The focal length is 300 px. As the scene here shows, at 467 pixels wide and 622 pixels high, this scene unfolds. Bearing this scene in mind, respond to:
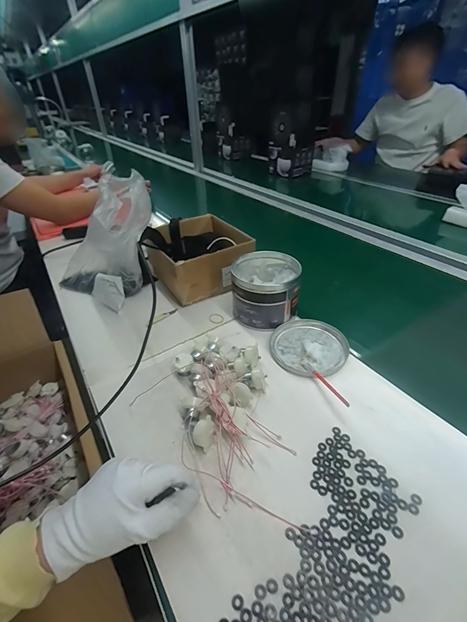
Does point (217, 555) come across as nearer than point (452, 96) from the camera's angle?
Yes

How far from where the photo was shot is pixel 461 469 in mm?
347

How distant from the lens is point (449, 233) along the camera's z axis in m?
0.946

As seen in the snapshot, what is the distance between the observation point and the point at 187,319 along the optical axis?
1.951 feet

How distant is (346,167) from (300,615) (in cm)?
168.5

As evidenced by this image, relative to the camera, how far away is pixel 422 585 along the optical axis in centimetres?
27.2

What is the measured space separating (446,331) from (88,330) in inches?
27.17

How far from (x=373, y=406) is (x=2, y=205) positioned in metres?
1.081

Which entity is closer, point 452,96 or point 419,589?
point 419,589

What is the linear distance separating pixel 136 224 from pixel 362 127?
5.424 ft

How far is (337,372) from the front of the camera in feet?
1.547

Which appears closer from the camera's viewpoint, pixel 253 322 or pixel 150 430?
pixel 150 430

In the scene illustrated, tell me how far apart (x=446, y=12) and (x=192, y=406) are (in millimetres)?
2846

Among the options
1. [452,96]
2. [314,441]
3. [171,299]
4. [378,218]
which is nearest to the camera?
[314,441]

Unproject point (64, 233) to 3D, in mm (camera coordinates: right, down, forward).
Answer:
(-526, -243, 925)

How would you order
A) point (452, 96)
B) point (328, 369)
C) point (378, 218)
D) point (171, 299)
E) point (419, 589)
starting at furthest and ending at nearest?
point (378, 218) > point (452, 96) > point (171, 299) > point (328, 369) > point (419, 589)

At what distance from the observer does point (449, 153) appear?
4.145 feet

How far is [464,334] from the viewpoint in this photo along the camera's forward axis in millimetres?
542

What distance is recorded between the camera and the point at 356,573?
280mm

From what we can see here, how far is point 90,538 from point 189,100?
1.756 metres

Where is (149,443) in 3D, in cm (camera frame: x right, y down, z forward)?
(-10.9, 17.3, 38.8)

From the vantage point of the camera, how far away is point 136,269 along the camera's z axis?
0.646m

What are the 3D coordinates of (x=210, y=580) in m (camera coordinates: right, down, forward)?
(-0.022, 0.254, 0.280)
